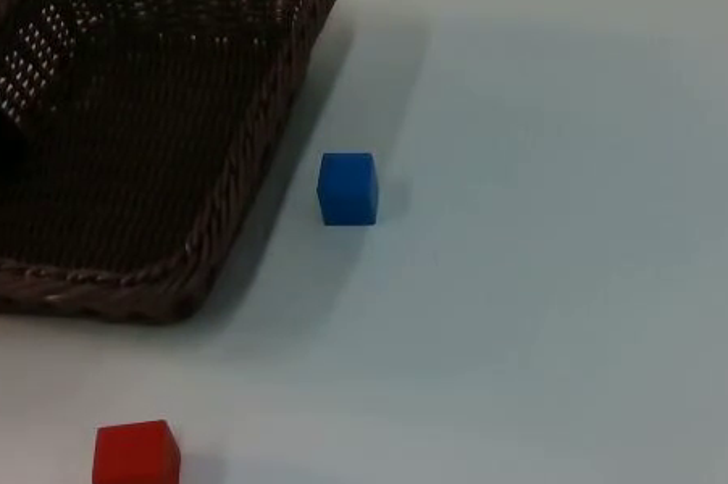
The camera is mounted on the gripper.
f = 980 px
nearest to cam (the red block at [136, 463]|the small blue block at [349, 187]) - the red block
the basket at [129, 116] z distance from camera - 23.6 in
estimated width of the small blue block at [349, 187] - 1.3 in
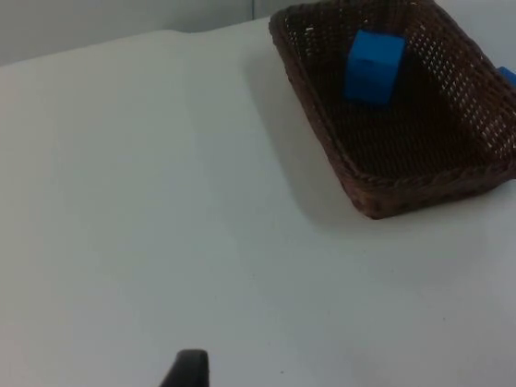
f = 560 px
nearest to cam (the basket at [405, 189]|the block at [375, 67]) - the basket
estimated width of the block at [375, 67] - 2.0 in
